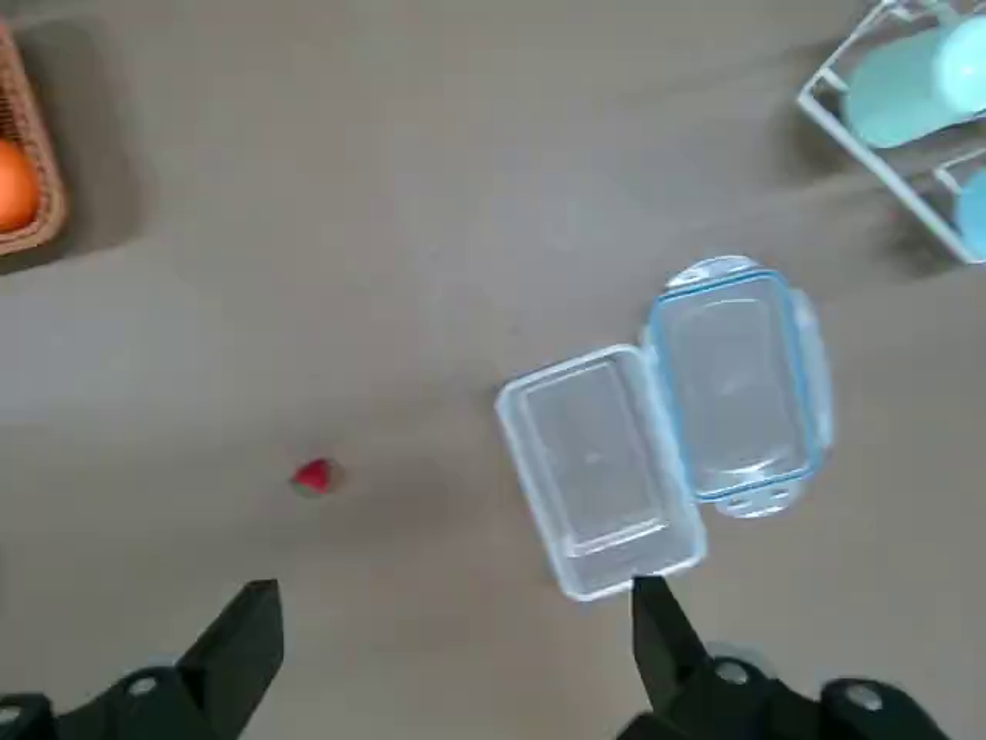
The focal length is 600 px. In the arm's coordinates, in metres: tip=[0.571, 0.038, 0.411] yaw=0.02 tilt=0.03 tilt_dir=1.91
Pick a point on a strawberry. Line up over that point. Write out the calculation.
Strawberry: pixel (315, 478)
Going straight down, the gripper lands at: (492, 393)
Offset right in the picture ≈ -0.165 m
Offset up in the picture ≈ -0.076 m
Picture right, in the arm's axes = (cos(yaw), sin(yaw)) = (cos(0.02), sin(0.02)) = (1.000, 0.020)
Picture up, in the arm's axes = (-sin(yaw), cos(yaw)) = (-0.020, 1.000)
Move = offset right * picture right + offset up * picture up = -0.165 * (1.000, 0.020) + (-0.076) * (-0.020, 1.000) = (-0.163, -0.079) m
Target = tip + move = (0.571, 0.038) + (-0.163, -0.079) = (0.408, -0.041) m
Length of the move = sqrt((-0.163)^2 + (-0.079)^2) = 0.181 m
Lined up before the move (within 0.02 m)? 0.181 >= 0.02, so no
